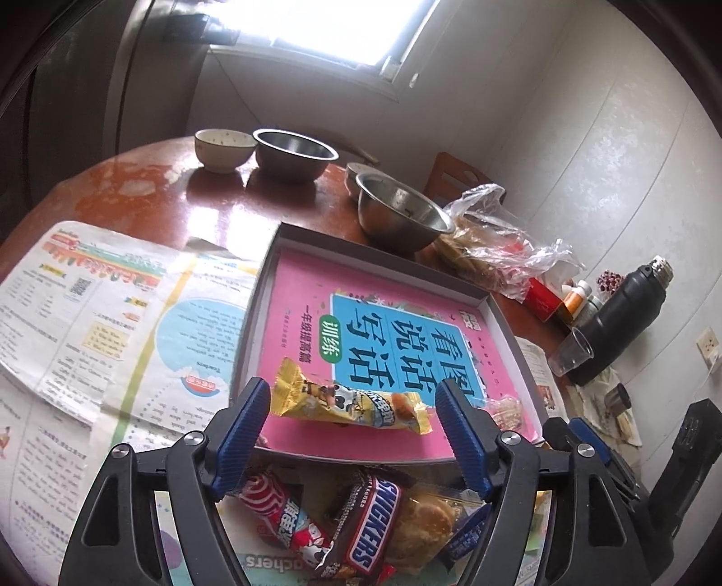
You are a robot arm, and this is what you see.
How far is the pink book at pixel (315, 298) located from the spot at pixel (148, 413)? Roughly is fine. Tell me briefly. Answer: Around 18 centimeters, point to point.
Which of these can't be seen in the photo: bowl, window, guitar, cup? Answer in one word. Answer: Guitar
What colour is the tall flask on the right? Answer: The tall flask is black.
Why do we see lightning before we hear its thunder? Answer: Light travels through air much faster than sound does.
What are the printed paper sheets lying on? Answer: They are lying on a reddish-brown wooden table.
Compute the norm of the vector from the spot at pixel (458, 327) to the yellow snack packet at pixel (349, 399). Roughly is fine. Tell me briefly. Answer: Straight line: 21 centimeters.
